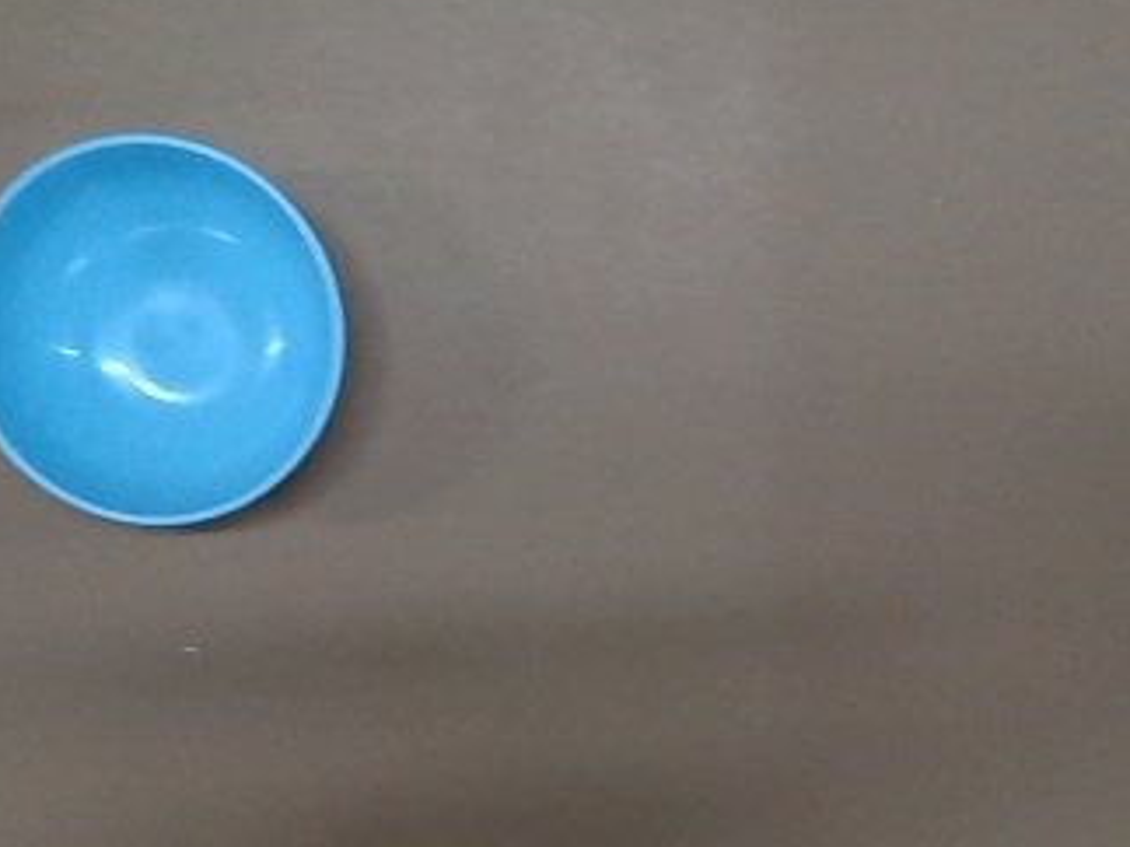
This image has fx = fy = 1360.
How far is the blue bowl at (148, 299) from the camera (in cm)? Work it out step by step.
True span ≈ 13.8 cm
Edge pixels: (6, 188), (289, 471)
Span in pixels = sqrt((289 - 6)^2 + (471 - 188)^2) = 400 px
Depth = focal length * true span / span in pixels = 1360 * 13.8 / 400 = 46.9 cm
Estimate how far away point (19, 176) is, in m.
0.514
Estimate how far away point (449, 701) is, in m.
0.559
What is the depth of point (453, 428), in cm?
53.9
